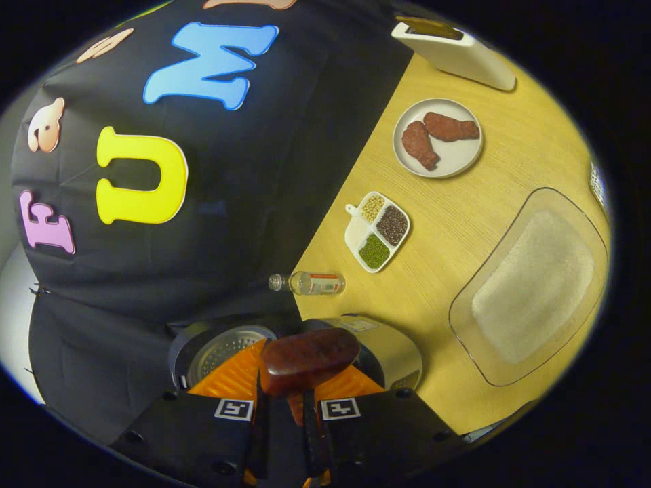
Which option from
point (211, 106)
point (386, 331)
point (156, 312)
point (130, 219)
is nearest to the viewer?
point (386, 331)

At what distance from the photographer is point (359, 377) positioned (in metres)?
0.091

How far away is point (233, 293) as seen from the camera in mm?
790

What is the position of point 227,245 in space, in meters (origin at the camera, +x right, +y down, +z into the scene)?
(-0.321, 0.006, 0.666)

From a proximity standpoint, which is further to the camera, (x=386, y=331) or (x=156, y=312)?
(x=156, y=312)

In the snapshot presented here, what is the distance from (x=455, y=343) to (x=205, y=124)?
2.591ft

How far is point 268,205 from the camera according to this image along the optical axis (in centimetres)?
65.0

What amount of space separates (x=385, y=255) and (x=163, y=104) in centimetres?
71.6

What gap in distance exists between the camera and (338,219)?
25.95 inches

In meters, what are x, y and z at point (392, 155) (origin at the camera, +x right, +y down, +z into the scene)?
(0.175, -0.243, 0.476)

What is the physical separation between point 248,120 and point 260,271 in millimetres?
590

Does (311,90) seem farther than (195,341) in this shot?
Yes

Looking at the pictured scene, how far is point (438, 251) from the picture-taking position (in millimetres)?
366

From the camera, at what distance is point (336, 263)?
25.07 inches

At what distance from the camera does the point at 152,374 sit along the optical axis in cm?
51.1

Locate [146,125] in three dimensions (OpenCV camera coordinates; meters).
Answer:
(-0.457, -0.380, 0.341)

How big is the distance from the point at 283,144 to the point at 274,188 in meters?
0.156

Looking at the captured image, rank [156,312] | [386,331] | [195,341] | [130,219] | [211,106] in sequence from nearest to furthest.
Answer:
1. [195,341]
2. [386,331]
3. [211,106]
4. [130,219]
5. [156,312]

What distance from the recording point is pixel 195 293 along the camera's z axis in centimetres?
71.5

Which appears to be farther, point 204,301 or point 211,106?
point 204,301

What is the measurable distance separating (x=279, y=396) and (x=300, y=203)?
2.157 feet

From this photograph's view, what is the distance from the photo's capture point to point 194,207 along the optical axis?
0.550 m

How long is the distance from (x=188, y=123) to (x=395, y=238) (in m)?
0.609
